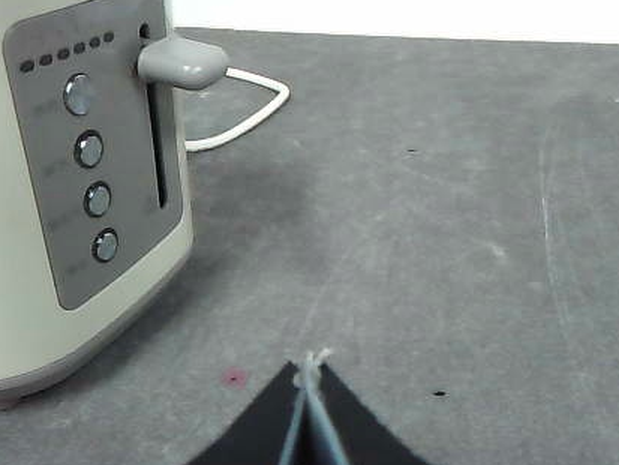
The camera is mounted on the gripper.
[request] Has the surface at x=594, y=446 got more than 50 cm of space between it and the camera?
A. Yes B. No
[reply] B. No
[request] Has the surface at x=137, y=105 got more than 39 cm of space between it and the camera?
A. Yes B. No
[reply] B. No
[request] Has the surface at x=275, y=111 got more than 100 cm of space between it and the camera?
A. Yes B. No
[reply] B. No
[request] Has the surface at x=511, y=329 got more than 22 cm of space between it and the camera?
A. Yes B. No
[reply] A. Yes
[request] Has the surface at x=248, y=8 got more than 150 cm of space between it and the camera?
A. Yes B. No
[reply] B. No
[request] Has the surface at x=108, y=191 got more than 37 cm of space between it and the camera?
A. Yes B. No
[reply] B. No
